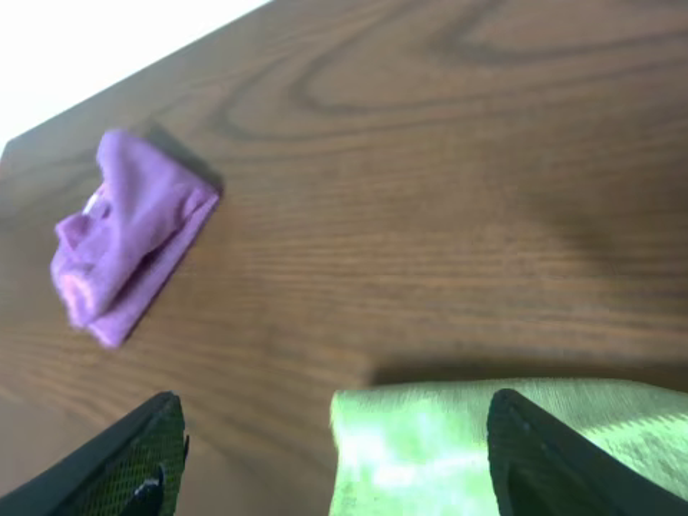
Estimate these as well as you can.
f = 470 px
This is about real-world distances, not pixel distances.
The estimated distance from the point at (479, 32) to the point at (371, 220) is 0.117 m.
The z-distance from the camera to the point at (151, 293) is 0.349 m.
The point at (254, 65) and the point at (447, 240) are 0.229 m apart.
Between the point at (254, 65) and the point at (371, 220), the one closer to the camera is the point at (371, 220).
Measured from the camera, the point at (479, 32) is 0.252 m away.
Between the point at (482, 291) and the point at (151, 293), the distance is 0.249 m.
